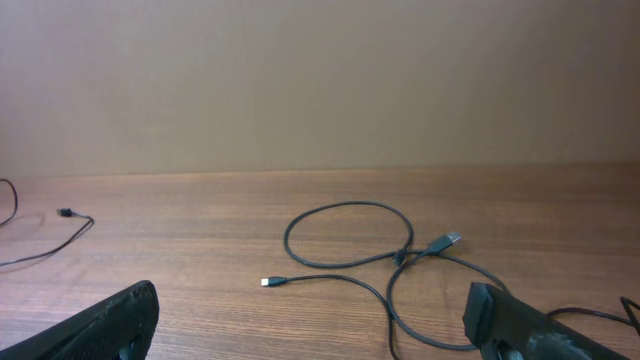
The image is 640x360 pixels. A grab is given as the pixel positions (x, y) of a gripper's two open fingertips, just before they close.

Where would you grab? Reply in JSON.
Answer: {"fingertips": [[426, 239], [460, 262]]}

